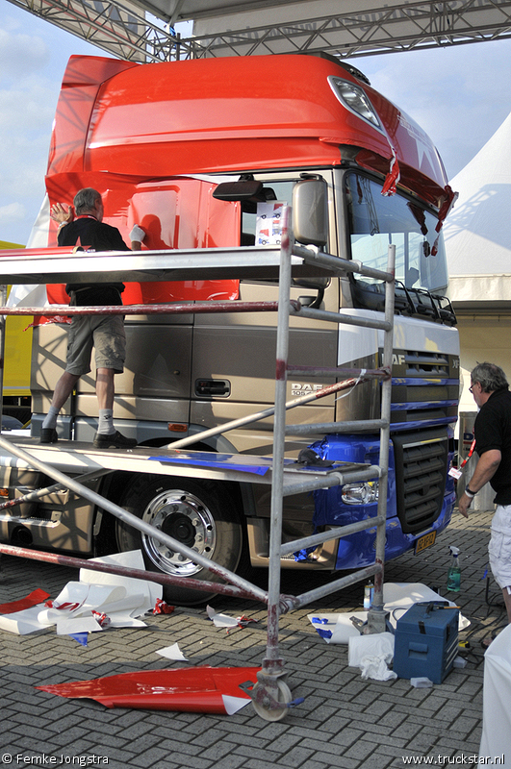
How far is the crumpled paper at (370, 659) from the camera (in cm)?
406.2
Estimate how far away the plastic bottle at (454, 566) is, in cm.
546.5
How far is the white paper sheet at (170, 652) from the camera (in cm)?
409.8
